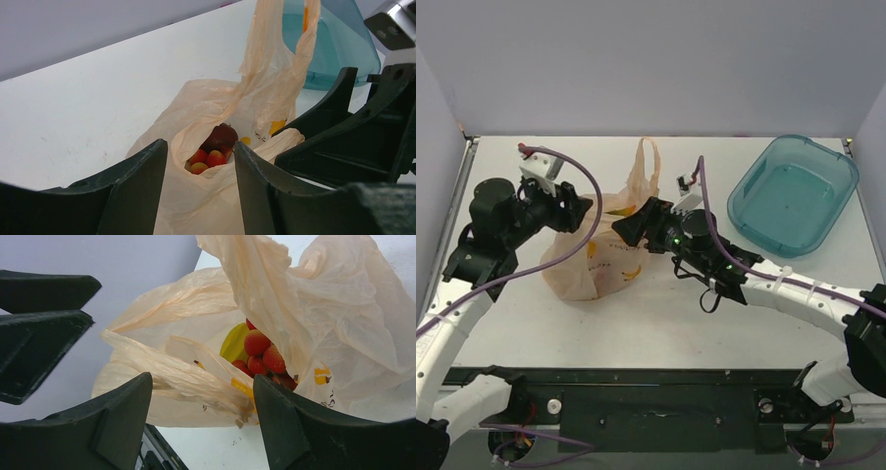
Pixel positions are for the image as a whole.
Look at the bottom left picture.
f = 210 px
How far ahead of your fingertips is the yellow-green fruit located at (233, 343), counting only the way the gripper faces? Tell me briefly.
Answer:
Around 161 millimeters forward.
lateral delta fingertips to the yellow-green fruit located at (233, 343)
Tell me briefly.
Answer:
Best guess: 50 millimeters right.
